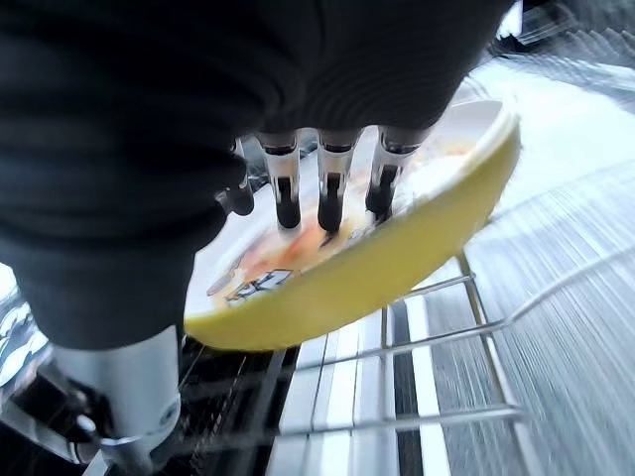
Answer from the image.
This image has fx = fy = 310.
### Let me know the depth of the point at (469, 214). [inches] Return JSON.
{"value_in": 6.0}

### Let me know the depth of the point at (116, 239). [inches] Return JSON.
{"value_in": 2.0}

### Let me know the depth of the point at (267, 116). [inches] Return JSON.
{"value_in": 2.9}

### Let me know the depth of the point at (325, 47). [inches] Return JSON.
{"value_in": 2.6}

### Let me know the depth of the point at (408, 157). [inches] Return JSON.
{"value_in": 5.8}

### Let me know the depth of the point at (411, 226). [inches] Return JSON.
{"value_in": 5.4}

